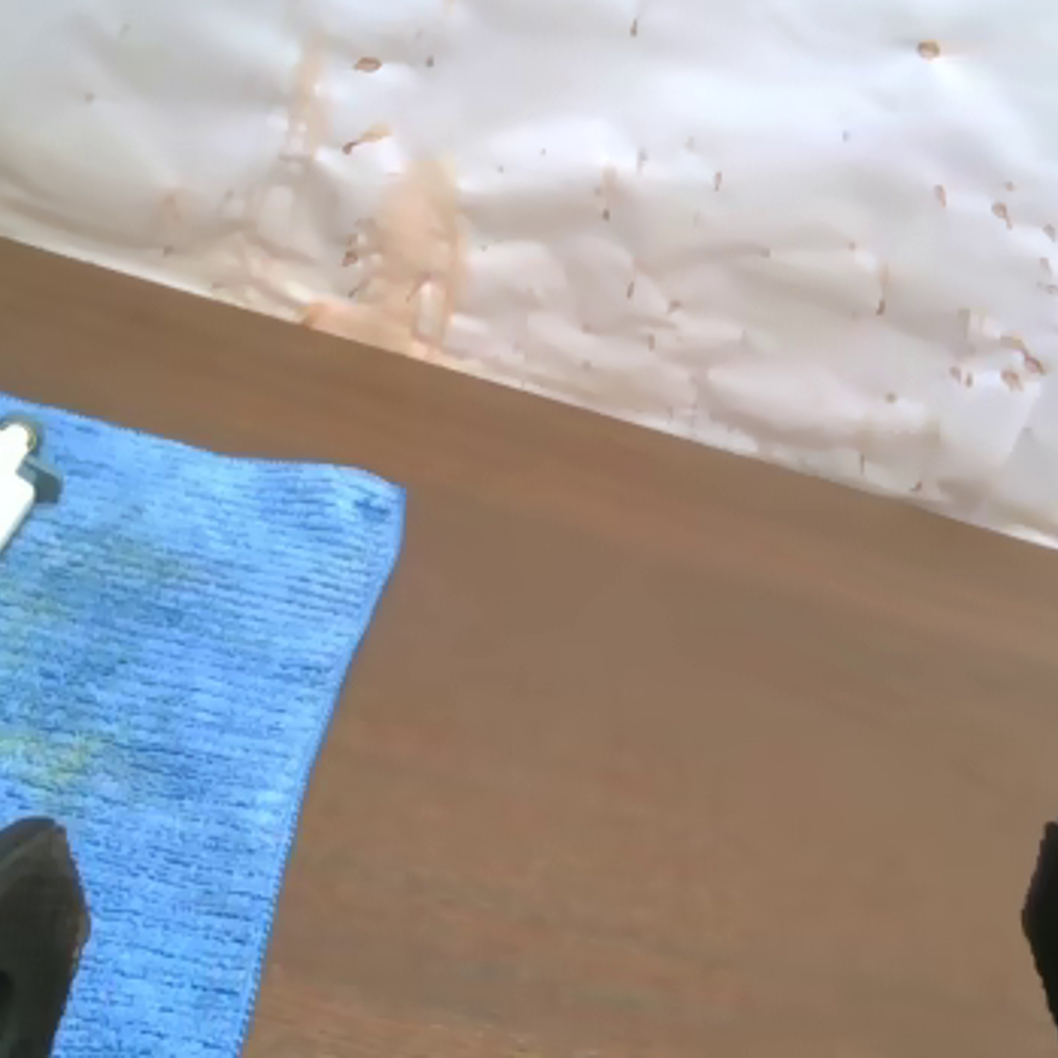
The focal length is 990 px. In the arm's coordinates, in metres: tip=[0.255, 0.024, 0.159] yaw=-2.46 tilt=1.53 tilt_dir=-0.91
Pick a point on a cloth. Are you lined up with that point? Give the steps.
Cloth: pixel (116, 704)
Where the gripper would land if it went straight down: below the image
Offset right in the image ≈ -0.103 m
Offset up in the image ≈ 0.173 m
Image right, in the arm's axes = (cos(yaw), sin(yaw)) = (cos(-2.46), sin(-2.46)) = (-0.777, -0.630)
Image up, in the arm's axes = (-sin(yaw), cos(yaw)) = (0.630, -0.777)
Move = offset right * image right + offset up * image up = -0.103 * (-0.777, -0.630) + 0.173 * (0.630, -0.777) = (0.189, -0.070) m
New position = tip + move = (0.255, 0.024) + (0.189, -0.070) = (0.444, -0.046) m
Length of the move = sqrt(0.189^2 + (-0.070)^2) = 0.202 m
Lined up (within 0.02 m)? 0.202 >= 0.02, so no
